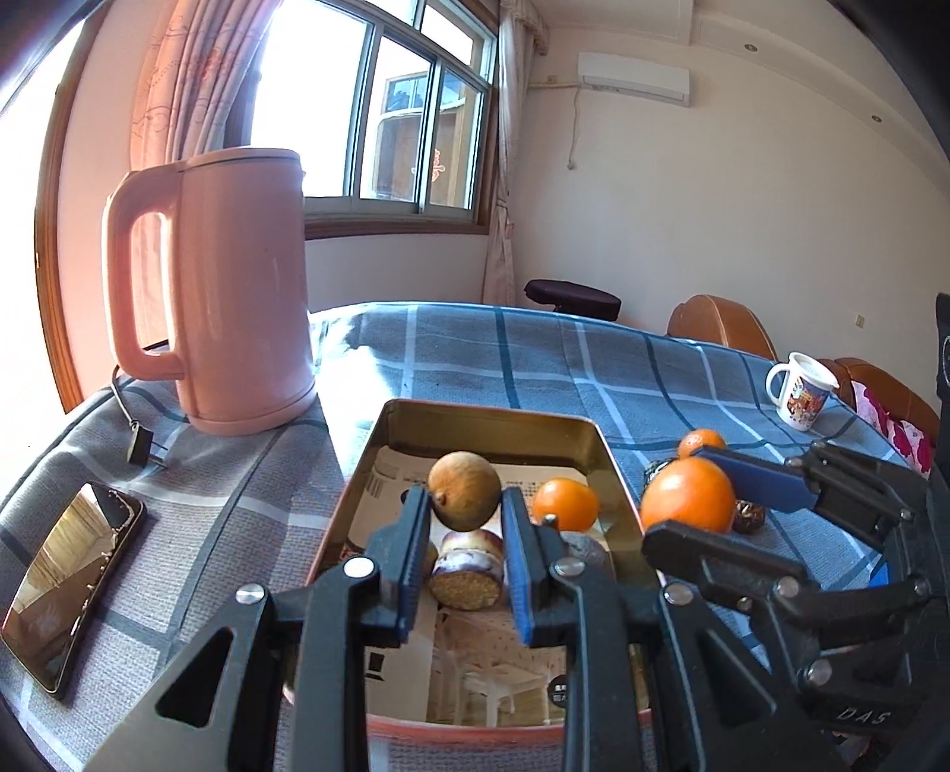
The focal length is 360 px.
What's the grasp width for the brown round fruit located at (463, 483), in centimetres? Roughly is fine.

Width-wise, the brown round fruit located at (463, 483) comes in at 2 centimetres.

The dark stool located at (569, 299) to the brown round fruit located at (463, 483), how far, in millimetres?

A string stretched from the dark stool located at (569, 299) to the brown round fruit located at (463, 483) would measure 2053 millimetres.

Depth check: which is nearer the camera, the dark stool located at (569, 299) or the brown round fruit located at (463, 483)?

Looking at the dark stool located at (569, 299) and the brown round fruit located at (463, 483), what sits nearer the lens is the brown round fruit.

